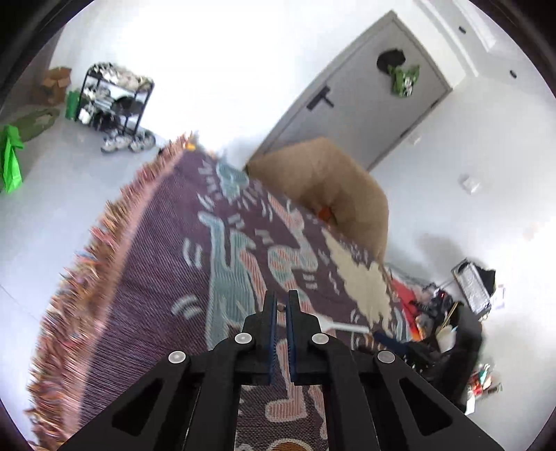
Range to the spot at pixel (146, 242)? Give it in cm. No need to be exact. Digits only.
21
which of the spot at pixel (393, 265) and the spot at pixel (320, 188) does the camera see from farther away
spot at pixel (393, 265)
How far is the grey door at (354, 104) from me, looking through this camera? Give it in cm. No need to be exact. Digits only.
130
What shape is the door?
The door is rectangular.
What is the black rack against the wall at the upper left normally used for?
Storing shoes
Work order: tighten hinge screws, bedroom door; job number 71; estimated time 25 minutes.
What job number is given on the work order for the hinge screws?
Job number 71
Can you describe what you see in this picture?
A tilted view of a room shows a dark patterned cloth with a ruffled floral edge, a beige chair back, a grey door with things hanging on it, a rack of shoes by the wall, and your black gripper in front.
